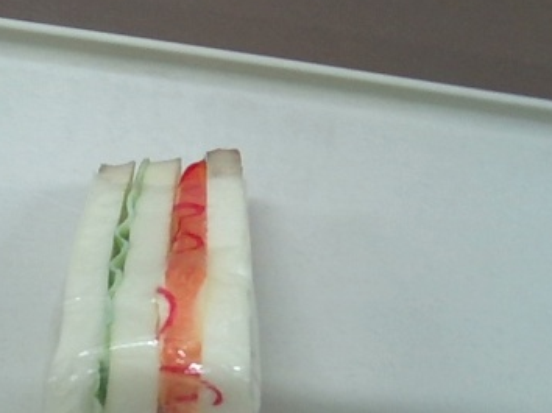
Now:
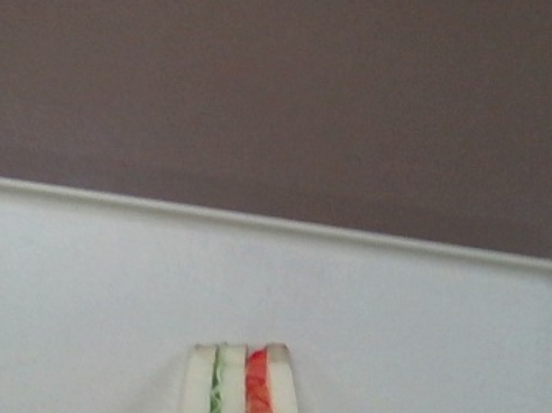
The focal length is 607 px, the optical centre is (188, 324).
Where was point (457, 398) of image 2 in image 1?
[504, 295]
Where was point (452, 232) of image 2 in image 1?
[501, 79]
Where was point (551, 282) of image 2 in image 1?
out of view
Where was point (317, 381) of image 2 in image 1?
[325, 275]
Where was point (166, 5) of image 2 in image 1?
out of view
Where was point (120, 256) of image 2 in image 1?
[66, 114]
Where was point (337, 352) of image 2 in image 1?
[351, 238]
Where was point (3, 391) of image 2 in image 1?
out of view
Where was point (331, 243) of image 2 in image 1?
[343, 94]
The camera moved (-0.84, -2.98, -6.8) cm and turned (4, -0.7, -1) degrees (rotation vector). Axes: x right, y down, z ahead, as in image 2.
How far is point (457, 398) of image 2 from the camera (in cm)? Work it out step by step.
In image 1: (504, 295)
Lens distortion: small
Corrected for the turn = (504, 295) rotated by (-4, 0.7, 1) degrees = (513, 343)
Parallax in x = 513 − 457 = 56 px
Pixels from centre = 513 − 188 = 325 px
Depth = (focal length × move right − pixels from centre × move ahead) ÷ parallax = (607 × (-0.84) − 325 × (-6.8)) ÷ 56 = (-509.88 − (-2210)) ÷ 56 = 1700.12 ÷ 56 = 30.4 cm
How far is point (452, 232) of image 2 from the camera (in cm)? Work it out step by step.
In image 1: (501, 79)
Lens distortion: small
Corrected for the turn = (501, 79) rotated by (-4, 0.7, 1) degrees = (506, 131)
Parallax in y = 131 − 232 = -101 px
Pixels from centre = 131 − 324 = -193 px
Depth = (focal length × move down − pixels from centre × move ahead) ÷ parallax = (607 × (-2.98) − (-193) × (-6.8)) ÷ (-101) = (-1808.86 − 1312.4) ÷ (-101) = -3121.26 ÷ (-101) = 30.9 cm
